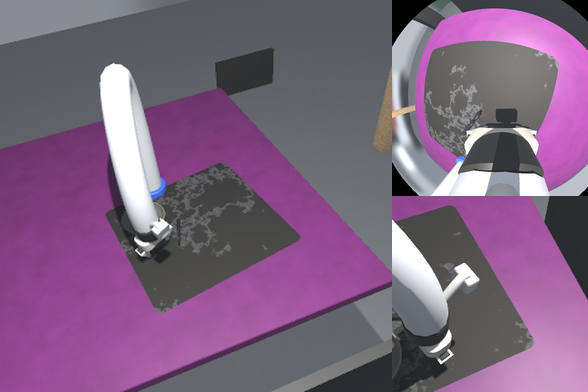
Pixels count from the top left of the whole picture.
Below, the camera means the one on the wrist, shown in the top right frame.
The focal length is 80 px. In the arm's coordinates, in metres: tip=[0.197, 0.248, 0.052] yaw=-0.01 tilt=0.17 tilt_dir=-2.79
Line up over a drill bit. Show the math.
Drill bit: at (472, 122)
Spot straight below the gripper: (501, 126)
Error right in the picture ~ -0.069 m
Error up in the picture ~ 0.004 m
Picture right, in the arm's axes = (cos(yaw), sin(yaw)) = (cos(-0.01), sin(-0.01)) = (1.000, -0.010)
Picture up, in the arm's axes = (-sin(yaw), cos(yaw)) = (0.010, 1.000)
Move = error right * picture right + error up * picture up = -0.069 * (1.000, -0.010) + 0.004 * (0.010, 1.000) = (-0.069, 0.005) m
New position = tip + move = (0.197, 0.248) + (-0.069, 0.005) = (0.128, 0.253) m
Length of the move = sqrt((-0.069)**2 + 0.005**2) = 0.069 m
Already lined up (within 0.02 m)? 0.069 >= 0.02, so no
